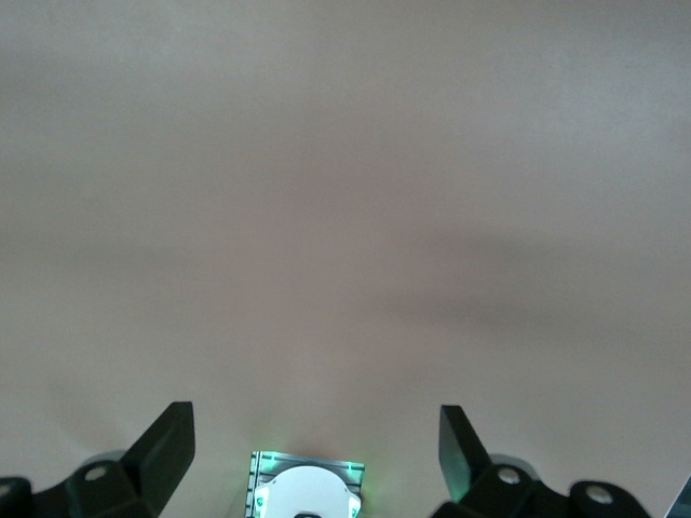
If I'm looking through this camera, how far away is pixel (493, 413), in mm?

approx. 689 mm

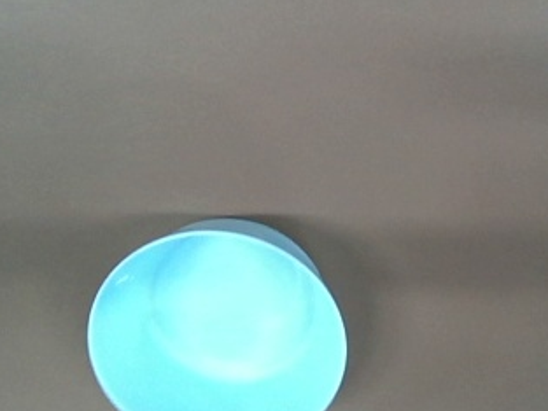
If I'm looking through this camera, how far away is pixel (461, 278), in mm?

approx. 339 mm

